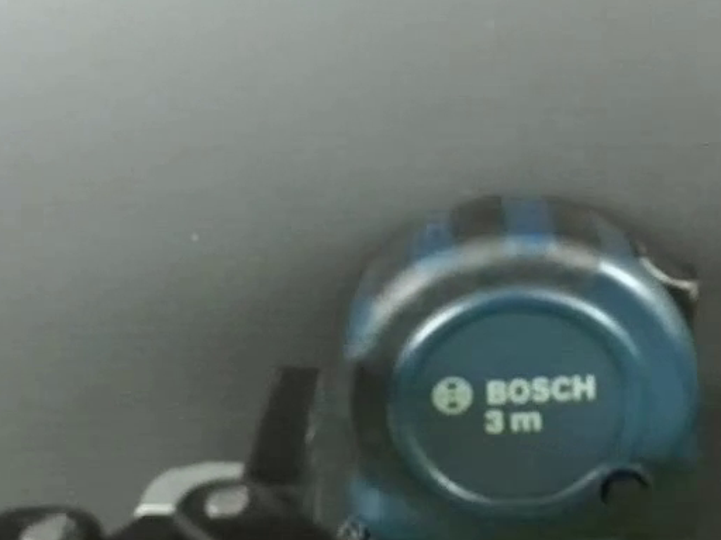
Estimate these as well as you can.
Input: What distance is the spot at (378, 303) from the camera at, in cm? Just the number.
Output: 16.7
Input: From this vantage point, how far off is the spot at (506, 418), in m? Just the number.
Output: 0.165
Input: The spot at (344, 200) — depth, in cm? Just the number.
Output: 19.5
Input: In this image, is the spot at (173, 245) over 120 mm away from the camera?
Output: yes
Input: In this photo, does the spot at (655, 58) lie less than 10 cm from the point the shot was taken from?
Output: no
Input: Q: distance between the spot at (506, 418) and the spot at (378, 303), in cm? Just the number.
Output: 2.8
